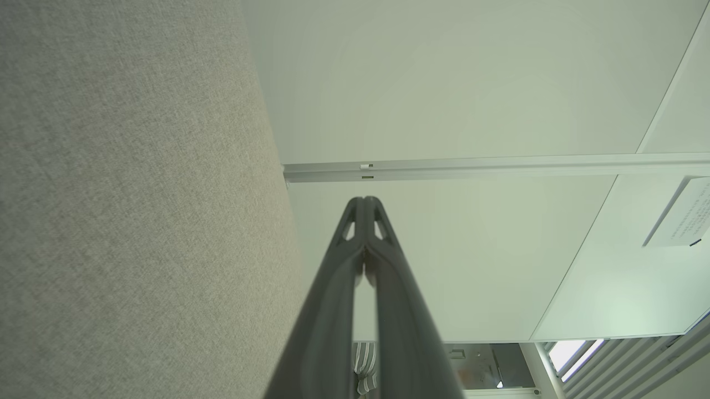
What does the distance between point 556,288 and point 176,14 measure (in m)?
1.286

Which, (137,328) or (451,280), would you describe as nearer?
(137,328)

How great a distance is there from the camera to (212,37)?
0.239 metres

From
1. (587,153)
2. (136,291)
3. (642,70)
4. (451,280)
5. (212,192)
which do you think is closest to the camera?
(136,291)

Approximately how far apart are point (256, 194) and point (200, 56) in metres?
0.151

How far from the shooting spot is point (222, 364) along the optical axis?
23.4 centimetres

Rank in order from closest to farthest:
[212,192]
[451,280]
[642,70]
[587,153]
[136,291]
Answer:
[136,291] → [212,192] → [642,70] → [587,153] → [451,280]

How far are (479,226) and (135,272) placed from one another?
877mm

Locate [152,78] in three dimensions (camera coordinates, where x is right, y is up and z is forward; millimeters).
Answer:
(-134, 74, 171)

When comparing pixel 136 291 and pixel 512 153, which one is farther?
pixel 512 153

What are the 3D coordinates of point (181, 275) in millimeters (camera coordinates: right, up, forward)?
(-127, -62, 192)

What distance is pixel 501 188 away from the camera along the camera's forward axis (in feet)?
2.524

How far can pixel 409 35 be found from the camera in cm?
56.9

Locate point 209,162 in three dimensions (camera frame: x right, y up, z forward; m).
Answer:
(-0.125, 0.025, 0.229)

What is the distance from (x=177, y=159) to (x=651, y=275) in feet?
4.689

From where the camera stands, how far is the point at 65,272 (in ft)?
0.392

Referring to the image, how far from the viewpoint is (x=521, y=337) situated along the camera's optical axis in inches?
45.26

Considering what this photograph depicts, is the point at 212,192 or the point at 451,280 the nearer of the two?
the point at 212,192

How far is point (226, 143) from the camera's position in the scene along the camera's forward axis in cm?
25.4

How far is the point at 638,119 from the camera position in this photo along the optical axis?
615 mm

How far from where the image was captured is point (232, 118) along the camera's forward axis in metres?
0.268

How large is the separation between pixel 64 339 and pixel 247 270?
0.169m

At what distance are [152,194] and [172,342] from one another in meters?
0.104
